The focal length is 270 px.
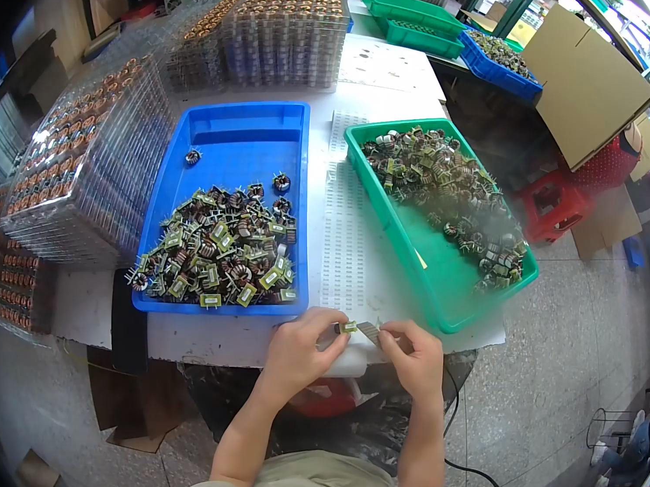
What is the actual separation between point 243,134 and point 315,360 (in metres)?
0.429

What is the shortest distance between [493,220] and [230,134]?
52.2 cm

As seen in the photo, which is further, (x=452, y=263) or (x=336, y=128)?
(x=336, y=128)

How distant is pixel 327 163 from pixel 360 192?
85mm

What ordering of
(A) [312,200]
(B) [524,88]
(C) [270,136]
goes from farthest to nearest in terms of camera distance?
(B) [524,88]
(C) [270,136]
(A) [312,200]

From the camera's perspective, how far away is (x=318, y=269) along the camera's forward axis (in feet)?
1.304

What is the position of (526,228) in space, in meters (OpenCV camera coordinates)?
(1.294, -0.115, 1.380)

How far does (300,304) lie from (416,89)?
24.80 inches

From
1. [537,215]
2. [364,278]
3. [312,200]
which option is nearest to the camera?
[364,278]

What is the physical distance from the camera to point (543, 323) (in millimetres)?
1174

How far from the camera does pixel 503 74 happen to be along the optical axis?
680mm

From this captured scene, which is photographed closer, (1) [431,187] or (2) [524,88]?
(1) [431,187]

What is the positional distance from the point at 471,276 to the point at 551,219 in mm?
1511

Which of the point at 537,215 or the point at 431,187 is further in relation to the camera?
the point at 537,215

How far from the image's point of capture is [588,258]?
4.512ft

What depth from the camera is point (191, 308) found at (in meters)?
0.300

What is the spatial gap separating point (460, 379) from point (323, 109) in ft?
2.183

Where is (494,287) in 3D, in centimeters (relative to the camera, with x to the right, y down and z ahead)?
(28.8, 7.3, 39.1)

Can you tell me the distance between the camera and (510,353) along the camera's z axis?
107.8 cm

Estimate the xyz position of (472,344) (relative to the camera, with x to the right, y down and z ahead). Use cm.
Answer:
(23.8, 16.6, 36.7)

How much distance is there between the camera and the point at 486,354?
3.519ft

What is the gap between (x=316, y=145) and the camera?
1.590 feet

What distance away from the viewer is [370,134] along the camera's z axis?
0.456 m
